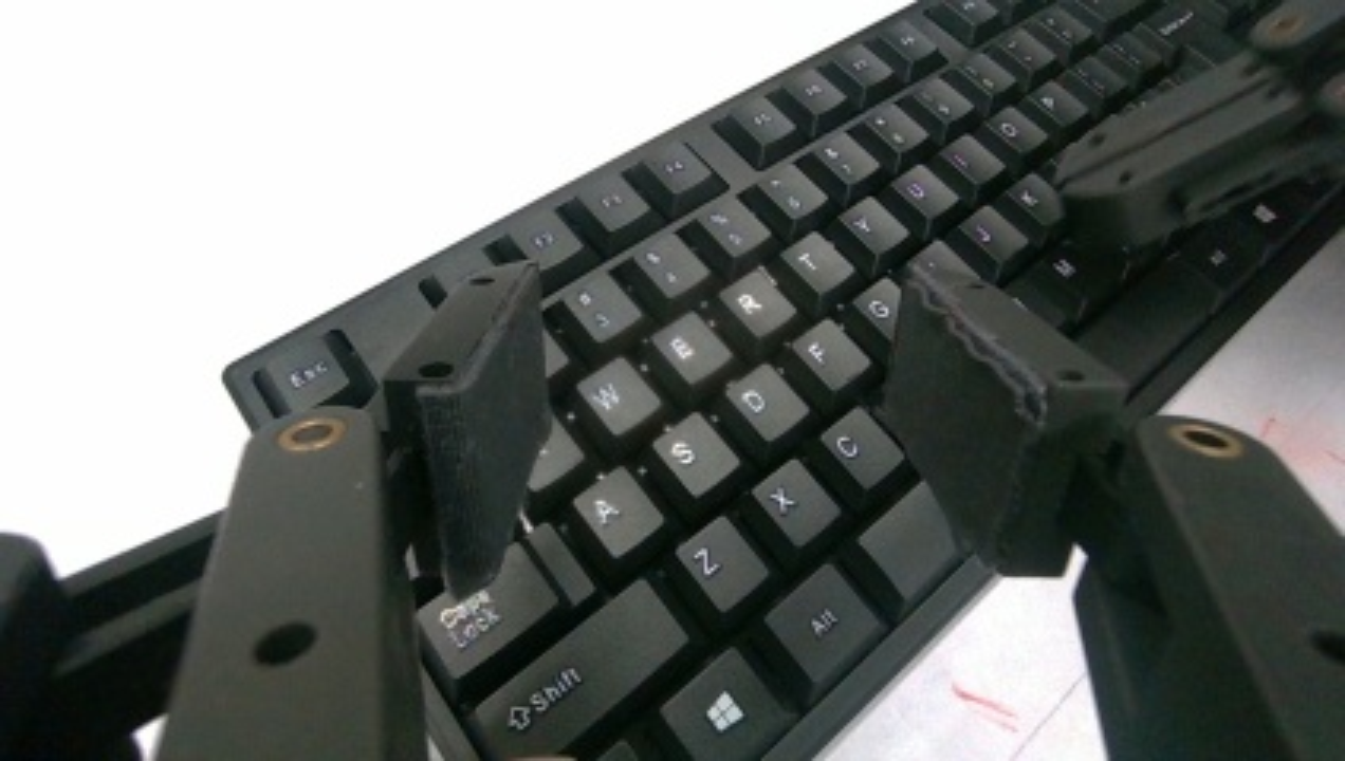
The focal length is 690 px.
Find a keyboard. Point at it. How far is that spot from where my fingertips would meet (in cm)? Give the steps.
Where the fingertips would meet: pixel (703, 350), depth ≈ 10.8 cm
Keyboard: pixel (740, 572), depth ≈ 12.7 cm
Forward = object depth − fingertip depth = 12.7 − 10.8 = 1.9 cm
Right of the fingertips ≈ 0.8 cm
Down from the fingertips ≈ 4.0 cm
Distance = √(forward² + right² + down²) = √(1.9² + 0.8² + 4.0²) = 4.5 cm
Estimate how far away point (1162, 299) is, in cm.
16.5
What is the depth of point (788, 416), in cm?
14.0
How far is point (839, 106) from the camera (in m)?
0.182
